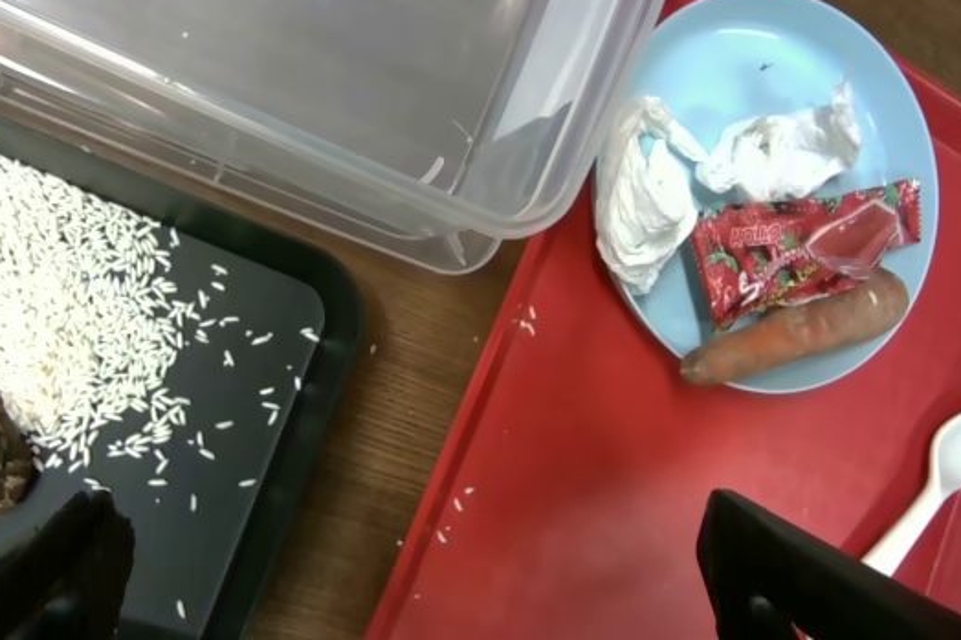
(1) If the robot grabbed the crumpled tissue at column 644, row 164 when it meant to grab the red wrapper at column 800, row 246, did it err to the right or left?
Solution: left
(2) If the robot collected items in top-down order as shown in the photo, which of the white spoon at column 928, row 494 or the red wrapper at column 800, row 246 would be collected later?
Solution: the white spoon
(3) During a left-to-right gripper sweep in the camera's view, is the white spoon at column 928, row 494 reached before or after the gripper's present spot?
Solution: after
(4) If the red wrapper at column 800, row 246 had been mistakenly moved to exactly where the crumpled tissue at column 644, row 164 is, which way would it need to go back in the image, right or left?
Solution: right
